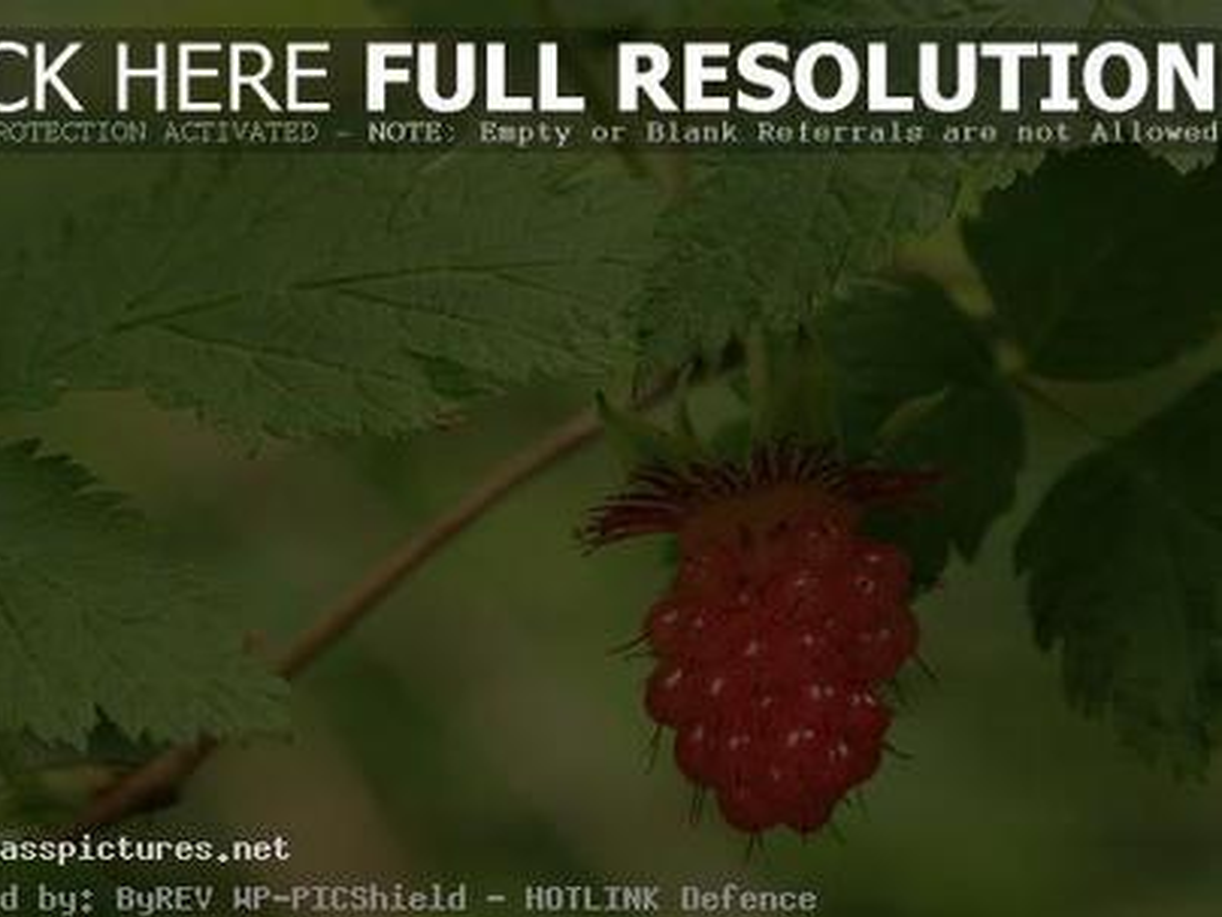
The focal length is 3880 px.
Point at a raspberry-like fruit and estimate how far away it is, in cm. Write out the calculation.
Location: (772, 627)
Endpoints: (757, 452), (790, 827)
Size in the image = √((790 - 757)² + (827 - 452)²) = 376 px
Actual size ≈ 2.2 cm
Distance from the camera = focal length · actual size / size in the image = 3880 · 2.2 / 376 = 22.7 cm
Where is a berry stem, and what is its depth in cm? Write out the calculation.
Location: (346, 618)
Endpoints: (68, 836), (660, 388)
Size in the image = √((660 - 68)² + (836 - 388)²) = 742 px
Actual size ≈ 4.7 cm
Distance from the camera = focal length · actual size / size in the image = 3880 · 4.7 / 742 = 24.6 cm
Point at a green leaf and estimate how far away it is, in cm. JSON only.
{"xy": [325, 292], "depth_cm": 23.0}
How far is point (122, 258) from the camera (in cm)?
23.6
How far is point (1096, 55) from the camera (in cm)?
21.9
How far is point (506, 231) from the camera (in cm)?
22.9
